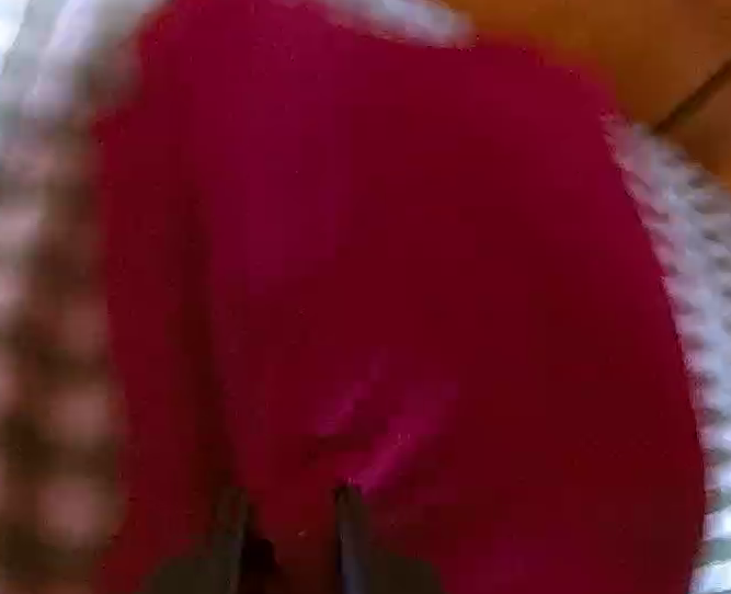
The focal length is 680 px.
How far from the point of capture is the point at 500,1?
528mm

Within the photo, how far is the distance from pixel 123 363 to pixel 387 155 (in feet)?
0.37

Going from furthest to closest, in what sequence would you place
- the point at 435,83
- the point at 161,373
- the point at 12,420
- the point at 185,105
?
the point at 435,83
the point at 185,105
the point at 161,373
the point at 12,420

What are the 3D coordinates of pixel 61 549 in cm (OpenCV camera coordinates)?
(-7.2, 6.1, 14.2)

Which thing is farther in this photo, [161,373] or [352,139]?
[352,139]

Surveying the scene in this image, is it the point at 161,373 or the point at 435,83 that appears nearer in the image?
the point at 161,373

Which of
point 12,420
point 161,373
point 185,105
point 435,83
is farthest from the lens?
point 435,83

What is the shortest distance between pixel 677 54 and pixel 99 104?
56.5 cm

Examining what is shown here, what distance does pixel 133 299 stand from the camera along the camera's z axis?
0.606 feet

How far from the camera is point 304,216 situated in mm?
199

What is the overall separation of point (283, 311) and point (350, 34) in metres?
0.14

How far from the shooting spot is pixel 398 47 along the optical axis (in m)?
0.28

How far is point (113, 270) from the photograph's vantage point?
190 mm

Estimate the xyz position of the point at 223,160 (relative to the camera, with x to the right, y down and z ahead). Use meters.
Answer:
(-0.042, -0.041, 0.196)

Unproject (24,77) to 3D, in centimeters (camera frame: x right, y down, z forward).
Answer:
(-11.9, -8.1, 21.0)

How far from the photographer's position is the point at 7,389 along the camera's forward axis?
0.508 ft

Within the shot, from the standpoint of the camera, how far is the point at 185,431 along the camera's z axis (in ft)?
0.55

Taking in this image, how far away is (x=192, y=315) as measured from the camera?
182 mm

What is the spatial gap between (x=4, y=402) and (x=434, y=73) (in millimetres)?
209

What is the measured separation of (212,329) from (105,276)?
43mm

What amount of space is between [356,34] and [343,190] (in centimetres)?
9.4

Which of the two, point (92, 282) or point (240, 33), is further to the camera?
point (240, 33)

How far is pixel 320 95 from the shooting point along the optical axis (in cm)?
23.1
